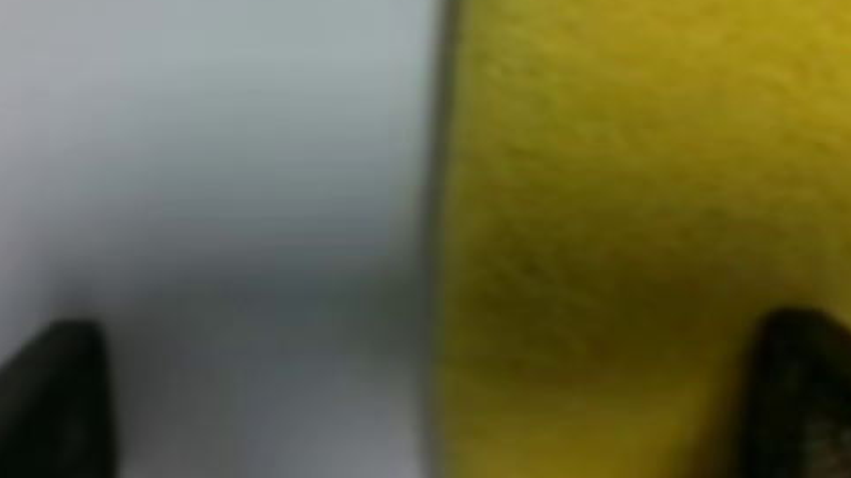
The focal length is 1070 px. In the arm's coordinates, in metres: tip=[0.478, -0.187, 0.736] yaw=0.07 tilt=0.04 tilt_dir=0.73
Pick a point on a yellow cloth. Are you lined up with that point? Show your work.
Yellow cloth: at (703, 133)
Where the gripper would land: (412, 371)
Gap right in the image ≈ 0.030 m
Gap up in the image ≈ 0.030 m
Image right, in the arm's axes = (cos(yaw), sin(yaw)) = (cos(0.07), sin(0.07)) = (0.998, 0.070)
Image up, in the arm's axes = (-sin(yaw), cos(yaw)) = (-0.070, 0.998)
Move = gap right × image right + gap up × image up = 0.030 × (0.998, 0.070) + 0.030 × (-0.070, 0.998) = (0.028, 0.032) m
New position = tip + move = (0.478, -0.187) + (0.028, 0.032) = (0.506, -0.155) m
Length of the move = √(0.028² + 0.032²) = 0.043 m
Lined up (within 0.02 m)? 0.043 ≥ 0.02, so no
